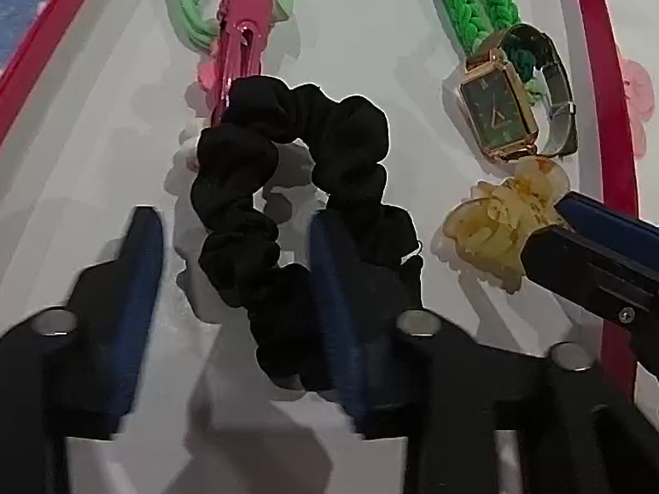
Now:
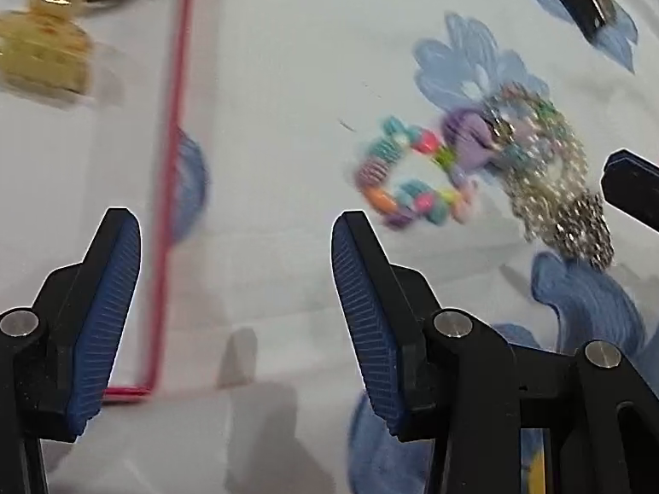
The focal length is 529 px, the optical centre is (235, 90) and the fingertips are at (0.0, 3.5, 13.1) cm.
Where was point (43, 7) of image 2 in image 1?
[523, 179]
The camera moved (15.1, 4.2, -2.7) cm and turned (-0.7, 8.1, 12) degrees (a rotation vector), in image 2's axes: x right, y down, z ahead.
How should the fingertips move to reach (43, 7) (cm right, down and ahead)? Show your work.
Same point in image 1: (523, 179)
Lens distortion: too large to triangulate
Estimated depth ≈ 19.1 cm
Right of the camera ≈ -7.3 cm
Down from the camera ≈ -3.2 cm
From the fingertips = (right, down, depth) - fingertips = (-7.3, -3.2, 19.1) - (0.0, 3.5, 13.1) = (-7.3, -6.7, 6.0) cm
If I closed now, would that point be between the fingertips? no
